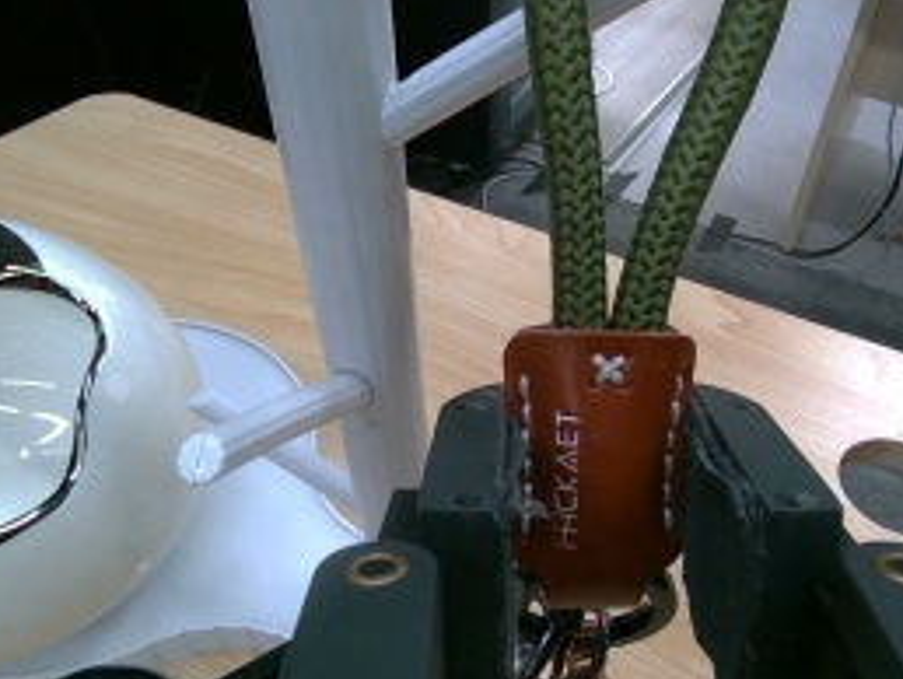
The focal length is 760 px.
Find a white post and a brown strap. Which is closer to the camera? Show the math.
White post: at (327, 50), depth: about 10.6 cm
Brown strap: at (593, 383), depth: about 8.4 cm
Depths: 8.4 < 10.6
Answer: brown strap
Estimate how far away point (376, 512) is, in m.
0.185
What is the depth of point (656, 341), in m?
0.085
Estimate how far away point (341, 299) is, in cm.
13.5
